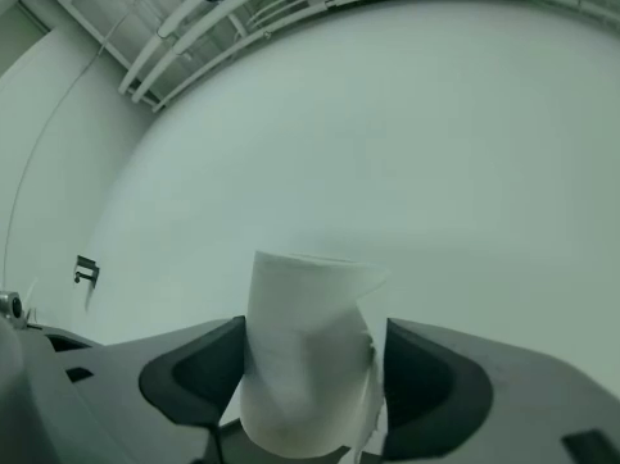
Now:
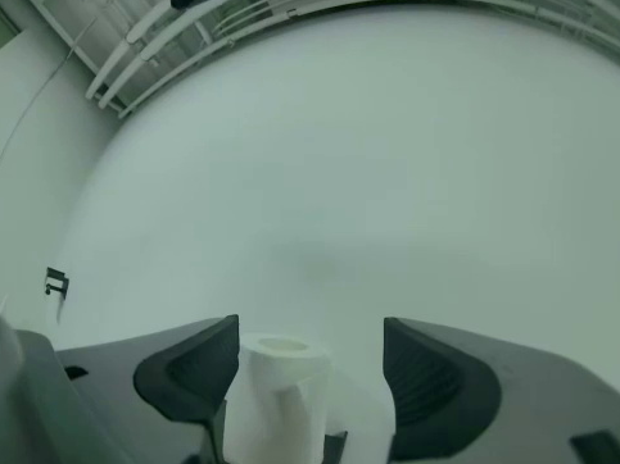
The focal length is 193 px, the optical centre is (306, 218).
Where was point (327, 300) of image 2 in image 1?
[425, 317]
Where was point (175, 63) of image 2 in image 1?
[208, 57]
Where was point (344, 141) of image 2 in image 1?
[428, 133]
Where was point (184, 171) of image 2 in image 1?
[229, 161]
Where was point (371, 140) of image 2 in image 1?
[458, 133]
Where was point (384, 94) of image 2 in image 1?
[460, 84]
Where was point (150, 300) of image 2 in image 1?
[191, 303]
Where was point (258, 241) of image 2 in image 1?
[334, 244]
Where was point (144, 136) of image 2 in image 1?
[179, 128]
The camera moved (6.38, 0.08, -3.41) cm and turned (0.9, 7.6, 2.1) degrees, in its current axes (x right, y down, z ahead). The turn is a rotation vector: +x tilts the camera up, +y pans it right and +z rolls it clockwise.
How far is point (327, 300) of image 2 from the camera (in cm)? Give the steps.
In image 1: (425, 317)
Lens distortion: too large to triangulate
Estimated depth: about 18.5 cm
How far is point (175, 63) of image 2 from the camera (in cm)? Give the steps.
In image 1: (208, 57)
Lens distortion: too large to triangulate
Estimated depth: about 139.5 cm
